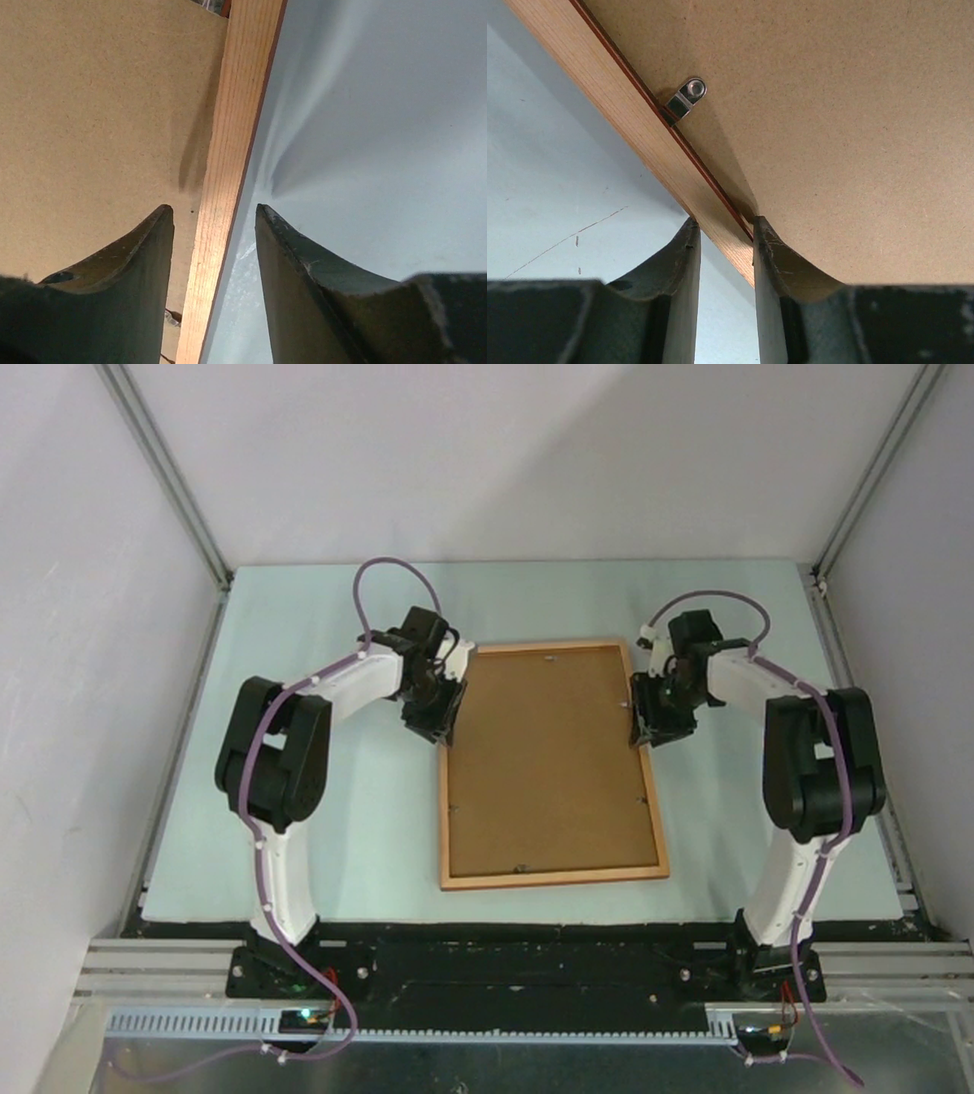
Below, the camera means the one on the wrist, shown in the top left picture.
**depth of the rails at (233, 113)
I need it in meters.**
0.118

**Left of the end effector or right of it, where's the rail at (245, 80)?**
right

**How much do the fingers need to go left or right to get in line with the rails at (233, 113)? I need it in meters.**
0.007 right

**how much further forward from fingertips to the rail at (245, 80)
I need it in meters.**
0.011

